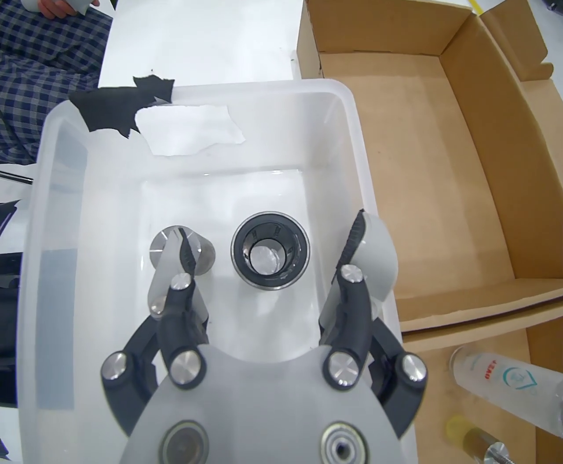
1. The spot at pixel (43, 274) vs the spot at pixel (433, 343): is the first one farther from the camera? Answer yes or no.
no
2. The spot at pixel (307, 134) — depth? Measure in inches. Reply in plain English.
About 6.9 inches.
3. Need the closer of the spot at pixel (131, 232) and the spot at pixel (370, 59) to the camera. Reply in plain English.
the spot at pixel (131, 232)
